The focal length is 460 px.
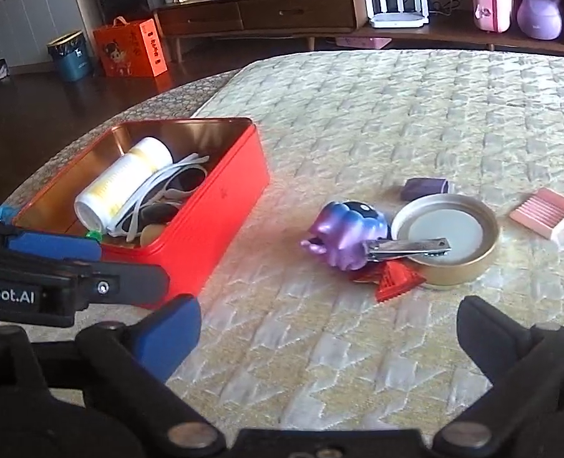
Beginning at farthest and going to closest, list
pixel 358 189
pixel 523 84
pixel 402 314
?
pixel 523 84, pixel 358 189, pixel 402 314

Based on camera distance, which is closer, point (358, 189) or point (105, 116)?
point (358, 189)

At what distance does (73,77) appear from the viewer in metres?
2.698

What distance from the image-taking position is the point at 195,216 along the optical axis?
33.5 cm

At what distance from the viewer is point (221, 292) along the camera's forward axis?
343mm

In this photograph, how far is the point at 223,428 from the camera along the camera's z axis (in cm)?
25.3

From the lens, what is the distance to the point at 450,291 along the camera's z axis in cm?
29.3

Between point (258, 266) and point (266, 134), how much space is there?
0.210 meters

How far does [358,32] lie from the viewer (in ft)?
5.744

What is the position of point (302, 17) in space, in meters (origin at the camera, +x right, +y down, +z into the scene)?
(0.072, -0.891, 1.830)

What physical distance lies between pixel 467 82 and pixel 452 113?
0.280 ft

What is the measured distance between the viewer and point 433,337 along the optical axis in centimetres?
27.0

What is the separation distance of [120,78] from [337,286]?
99.50 inches

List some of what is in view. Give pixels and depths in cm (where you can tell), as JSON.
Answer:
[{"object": "nail clipper", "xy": [410, 248], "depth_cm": 29.0}, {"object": "pink block", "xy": [544, 212], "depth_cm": 32.0}, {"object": "red tin box", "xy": [223, 204], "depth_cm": 36.9}, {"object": "purple toy", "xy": [347, 232], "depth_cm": 29.9}, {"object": "sideboard", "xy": [466, 4]}, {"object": "round lid", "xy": [446, 230], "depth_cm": 30.9}]

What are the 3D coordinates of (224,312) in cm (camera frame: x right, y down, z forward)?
(-4.1, 5.9, 32.6)

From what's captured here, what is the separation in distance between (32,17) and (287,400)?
3643 millimetres

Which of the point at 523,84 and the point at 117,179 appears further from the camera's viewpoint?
the point at 523,84

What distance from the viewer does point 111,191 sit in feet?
1.323
